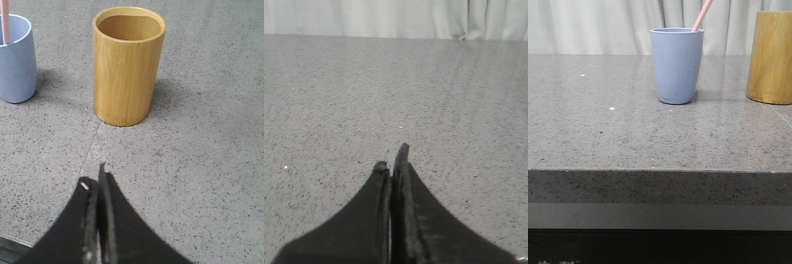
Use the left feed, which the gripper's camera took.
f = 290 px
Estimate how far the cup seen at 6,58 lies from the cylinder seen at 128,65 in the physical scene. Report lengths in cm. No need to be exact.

15 cm

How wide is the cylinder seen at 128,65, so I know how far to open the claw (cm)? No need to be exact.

8 cm

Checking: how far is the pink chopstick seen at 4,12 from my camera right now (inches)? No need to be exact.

12 in

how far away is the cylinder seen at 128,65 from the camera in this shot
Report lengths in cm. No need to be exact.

32 cm

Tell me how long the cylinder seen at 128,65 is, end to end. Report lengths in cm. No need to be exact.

15 cm

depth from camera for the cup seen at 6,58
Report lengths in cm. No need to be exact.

35 cm

